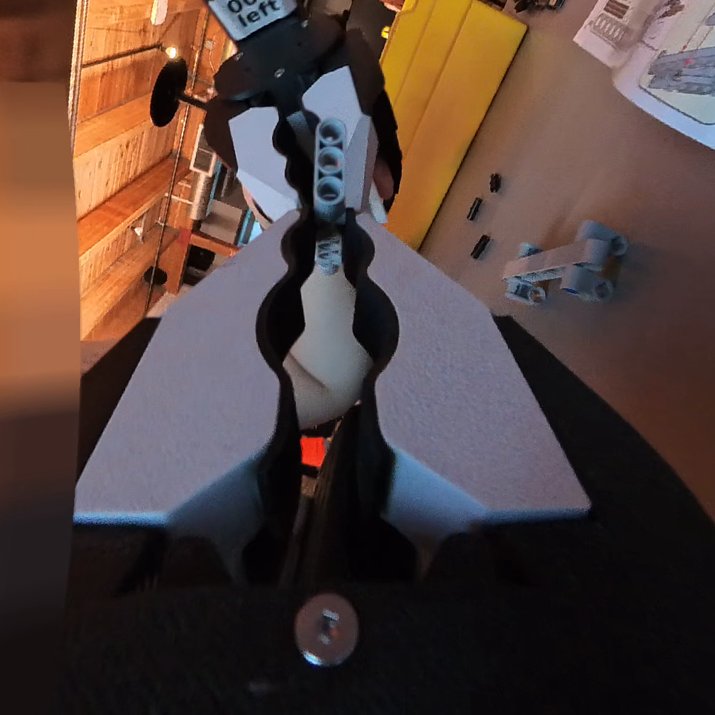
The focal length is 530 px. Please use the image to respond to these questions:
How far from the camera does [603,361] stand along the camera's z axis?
16.7 cm

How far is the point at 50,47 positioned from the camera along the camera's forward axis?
2465 millimetres

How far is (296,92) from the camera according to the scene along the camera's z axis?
0.241m

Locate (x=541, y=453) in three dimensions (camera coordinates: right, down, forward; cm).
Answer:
(2.4, 1.1, 7.6)

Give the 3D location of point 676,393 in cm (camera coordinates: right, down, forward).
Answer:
(7.6, 0.6, 13.4)

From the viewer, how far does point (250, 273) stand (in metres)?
0.104

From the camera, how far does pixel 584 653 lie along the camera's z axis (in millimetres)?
56

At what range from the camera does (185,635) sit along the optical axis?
0.181 feet

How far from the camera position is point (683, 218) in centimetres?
14.8

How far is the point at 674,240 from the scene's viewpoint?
0.489 ft

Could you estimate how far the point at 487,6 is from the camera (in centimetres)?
37.6

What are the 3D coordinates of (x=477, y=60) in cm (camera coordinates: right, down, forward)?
(9.9, -24.6, 40.1)
